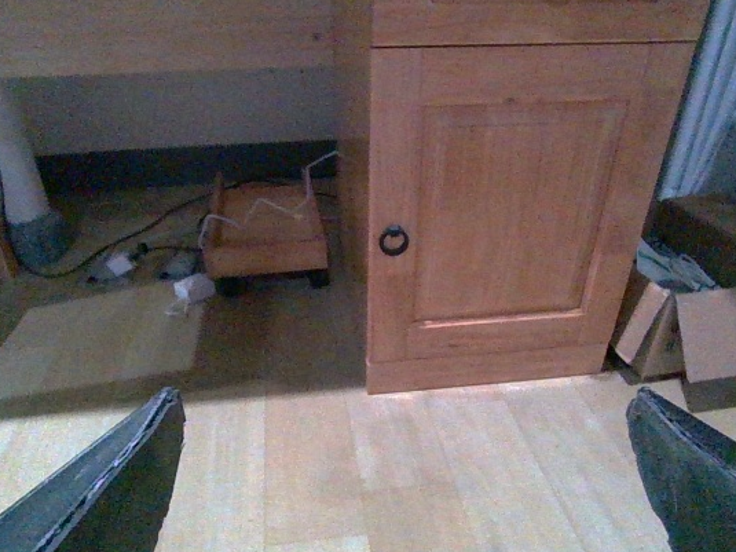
[INFO] the surface at column 17, row 300 depth value: 117.8 cm
[INFO] the surface at column 79, row 529 depth value: 6.8 cm
[INFO] the surface at column 435, row 434 depth value: 83.1 cm
[INFO] the surface at column 383, row 138 depth value: 69.1 cm
[INFO] the surface at column 480, row 454 depth value: 79.8 cm
[INFO] the surface at column 87, row 533 depth value: 6.9 cm
